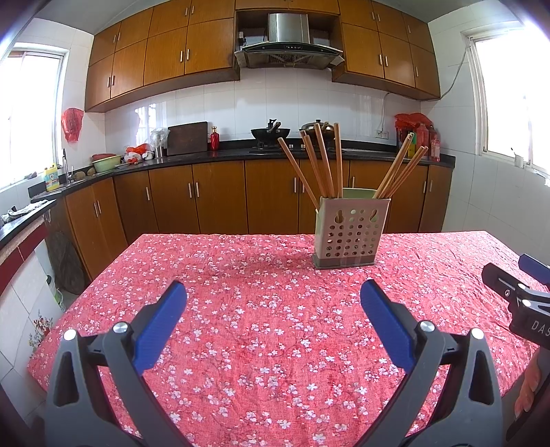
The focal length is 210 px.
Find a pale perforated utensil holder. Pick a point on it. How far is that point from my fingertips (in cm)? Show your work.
Where the fingertips would meet: at (274, 279), depth ≈ 13.1 cm
Pale perforated utensil holder: at (348, 224), depth ≈ 37.0 cm
Forward = object depth - fingertip depth = 37.0 - 13.1 = 23.9 cm
Right of the fingertips ≈ 13.5 cm
Down from the fingertips ≈ -3.5 cm
Total distance = √(forward² + right² + down²) = √(23.9² + 13.5² + (-3.5)²) = 27.7 cm
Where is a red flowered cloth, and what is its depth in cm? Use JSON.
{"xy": [274, 354], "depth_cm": 23.2}
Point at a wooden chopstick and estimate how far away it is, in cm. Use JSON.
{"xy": [331, 194], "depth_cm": 35.3}
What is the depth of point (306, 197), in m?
1.572
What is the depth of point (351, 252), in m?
0.400
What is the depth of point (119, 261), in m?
0.409
